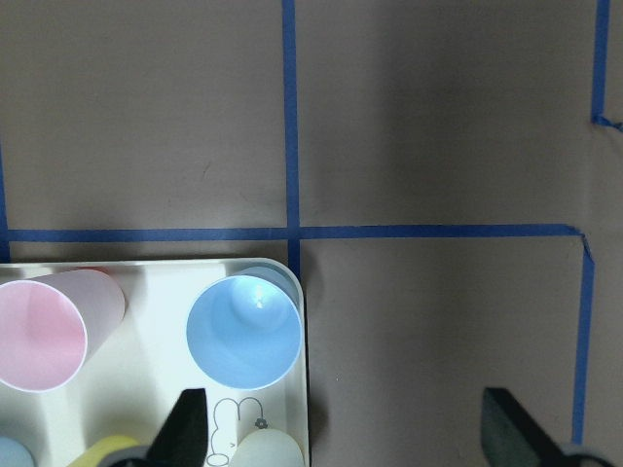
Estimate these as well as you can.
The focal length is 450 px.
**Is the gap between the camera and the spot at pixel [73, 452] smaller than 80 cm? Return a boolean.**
true

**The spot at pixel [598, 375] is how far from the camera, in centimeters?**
38 cm

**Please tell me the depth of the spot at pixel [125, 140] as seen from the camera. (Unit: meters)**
0.36 m

